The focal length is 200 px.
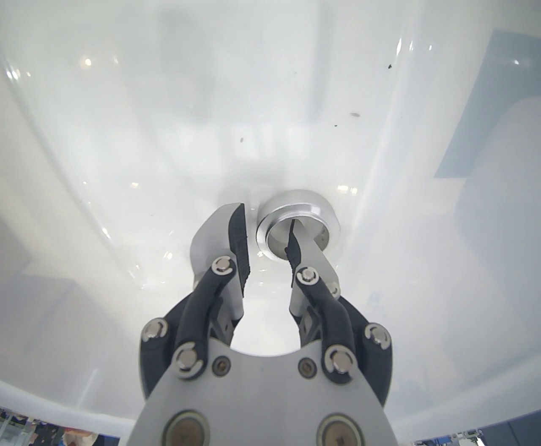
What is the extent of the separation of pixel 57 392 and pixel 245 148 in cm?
18.2

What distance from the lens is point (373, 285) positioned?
173 millimetres

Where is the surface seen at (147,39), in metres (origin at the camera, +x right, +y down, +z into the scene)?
(-0.046, -0.075, 0.075)

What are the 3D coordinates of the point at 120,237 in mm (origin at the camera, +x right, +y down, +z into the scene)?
(-104, 9, 144)

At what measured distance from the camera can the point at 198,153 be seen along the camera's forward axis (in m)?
0.104

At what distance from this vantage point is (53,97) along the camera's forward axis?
0.286 ft

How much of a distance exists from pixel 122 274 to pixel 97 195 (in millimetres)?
81

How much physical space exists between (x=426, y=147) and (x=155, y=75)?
0.133 m

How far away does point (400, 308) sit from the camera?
200 millimetres

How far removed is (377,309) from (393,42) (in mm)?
211

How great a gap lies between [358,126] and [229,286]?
0.093 meters

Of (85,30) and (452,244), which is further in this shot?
(452,244)

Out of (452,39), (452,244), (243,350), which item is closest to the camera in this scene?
(452,39)

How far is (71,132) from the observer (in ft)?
0.320

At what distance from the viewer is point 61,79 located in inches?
3.25

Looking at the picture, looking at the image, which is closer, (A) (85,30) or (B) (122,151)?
(A) (85,30)

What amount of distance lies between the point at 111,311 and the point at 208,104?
23.5 centimetres

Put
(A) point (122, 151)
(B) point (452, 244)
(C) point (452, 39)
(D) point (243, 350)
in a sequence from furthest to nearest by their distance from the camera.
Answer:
(D) point (243, 350) > (B) point (452, 244) > (A) point (122, 151) > (C) point (452, 39)

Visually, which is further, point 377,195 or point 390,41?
point 377,195

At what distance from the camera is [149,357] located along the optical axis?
0.209ft

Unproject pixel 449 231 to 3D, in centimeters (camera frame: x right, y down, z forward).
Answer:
(12.9, 0.4, 13.4)

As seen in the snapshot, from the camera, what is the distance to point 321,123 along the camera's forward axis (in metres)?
0.094

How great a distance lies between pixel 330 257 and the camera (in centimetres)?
15.1
